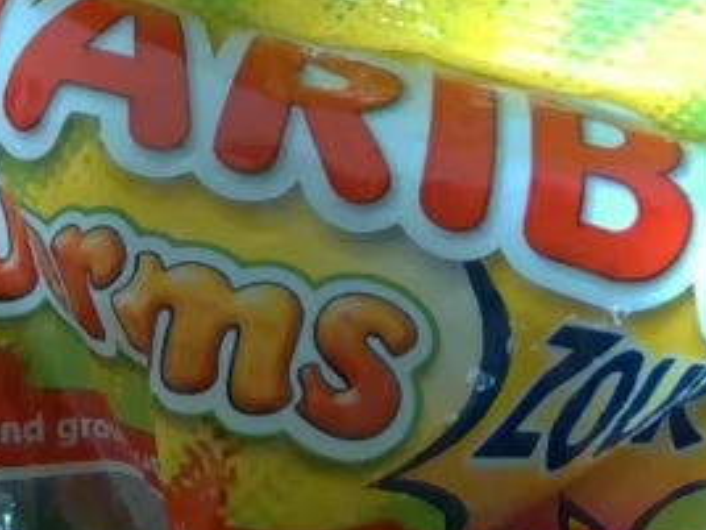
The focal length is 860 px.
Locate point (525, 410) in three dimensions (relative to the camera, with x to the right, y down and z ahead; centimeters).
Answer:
(1.7, 1.4, 8.6)

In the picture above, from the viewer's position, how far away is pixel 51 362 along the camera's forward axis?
9.0 centimetres

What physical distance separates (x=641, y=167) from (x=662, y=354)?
0.019 metres

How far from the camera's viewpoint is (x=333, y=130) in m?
0.084

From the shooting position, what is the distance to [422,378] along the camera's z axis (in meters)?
0.083

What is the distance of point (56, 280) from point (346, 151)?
32 millimetres

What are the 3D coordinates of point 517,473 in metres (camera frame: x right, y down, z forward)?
(0.016, 0.021, 0.087)

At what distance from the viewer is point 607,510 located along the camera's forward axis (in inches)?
3.58

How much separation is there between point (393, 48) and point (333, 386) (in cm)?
4.0

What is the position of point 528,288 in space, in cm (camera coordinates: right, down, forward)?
(1.6, 0.2, 8.5)

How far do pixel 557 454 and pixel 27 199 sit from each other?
0.197 feet

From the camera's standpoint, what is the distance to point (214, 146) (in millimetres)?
83

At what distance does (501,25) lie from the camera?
0.101 meters

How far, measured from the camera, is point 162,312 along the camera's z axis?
0.265 feet

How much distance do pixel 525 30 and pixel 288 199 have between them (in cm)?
3.8

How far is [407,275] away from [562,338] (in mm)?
17

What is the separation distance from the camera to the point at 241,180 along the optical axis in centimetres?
8.2

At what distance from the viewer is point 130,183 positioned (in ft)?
0.271
